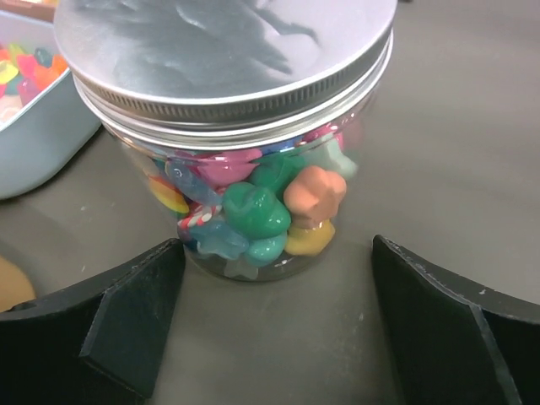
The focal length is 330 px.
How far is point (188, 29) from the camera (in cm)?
8.1
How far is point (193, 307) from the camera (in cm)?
13.5
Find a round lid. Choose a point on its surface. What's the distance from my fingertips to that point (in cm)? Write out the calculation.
Where the fingertips would meet: at (276, 245), depth ≈ 14.9 cm
Round lid: at (186, 62), depth ≈ 7.5 cm
Forward = object depth − fingertip depth = 7.5 − 14.9 = -7.4 cm
Right of the fingertips ≈ -2.1 cm
Down from the fingertips ≈ -5.1 cm
Straight-line distance = √(forward² + right² + down²) = √((-7.4)² + (-2.1)² + (-5.1)²) = 9.2 cm
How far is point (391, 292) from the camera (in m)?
0.123
